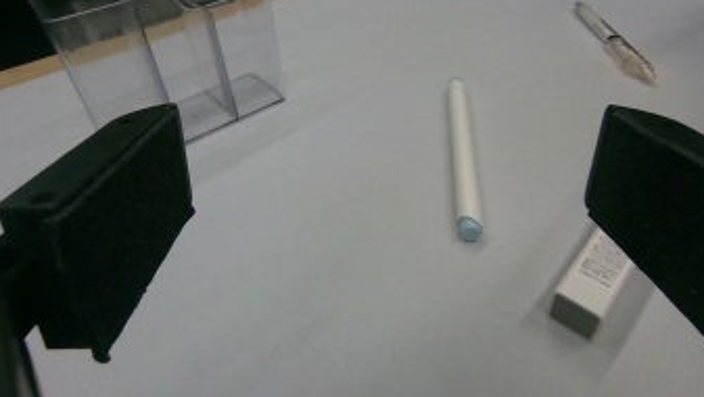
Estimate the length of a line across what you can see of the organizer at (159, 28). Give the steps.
Real span ≈ 12.3 cm
Opposite edges: (71, 75), (272, 27)
Span in the image = sqrt((272 - 71)^2 + (75 - 27)^2) = 207 px
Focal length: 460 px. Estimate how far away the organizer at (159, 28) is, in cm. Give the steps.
Distance = focal length * real span / span in the image = 460 * 12.3 / 207 = 27.3 cm
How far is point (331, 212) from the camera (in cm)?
24.7
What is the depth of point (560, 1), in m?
0.466
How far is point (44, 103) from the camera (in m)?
0.372
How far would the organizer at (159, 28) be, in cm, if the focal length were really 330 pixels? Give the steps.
Distance = focal length * real span / span in the image = 330 * 12.3 / 207 = 19.6 cm
